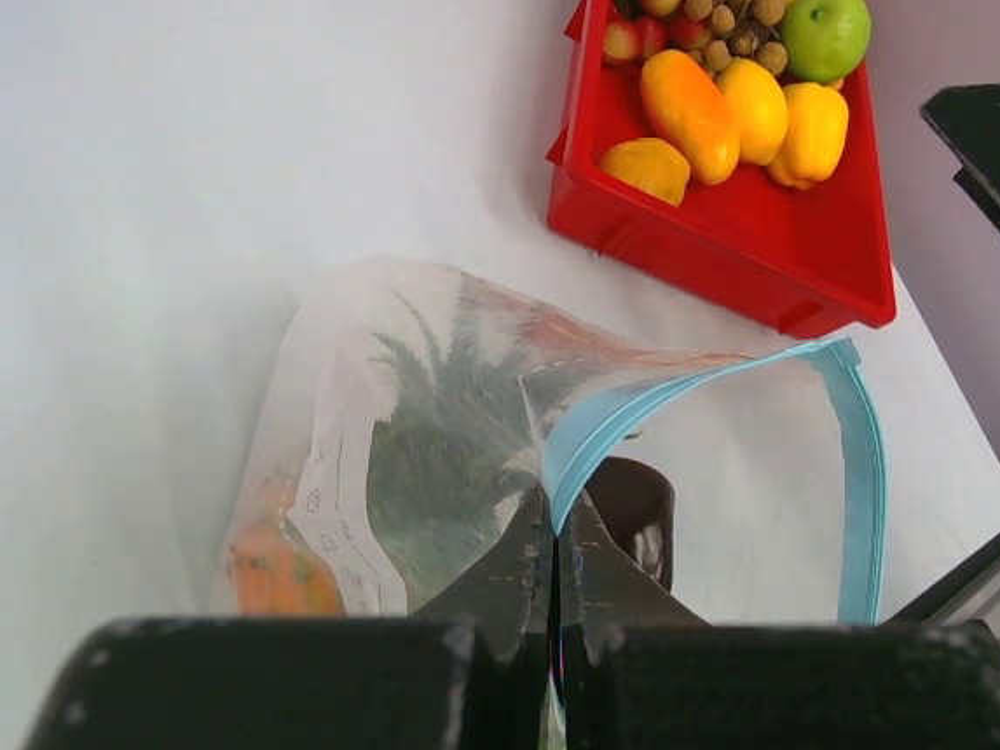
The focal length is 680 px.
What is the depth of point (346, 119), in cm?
45.7
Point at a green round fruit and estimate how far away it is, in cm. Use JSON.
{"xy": [824, 32], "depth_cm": 59.4}
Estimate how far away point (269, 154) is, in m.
0.422
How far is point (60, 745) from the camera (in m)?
0.031
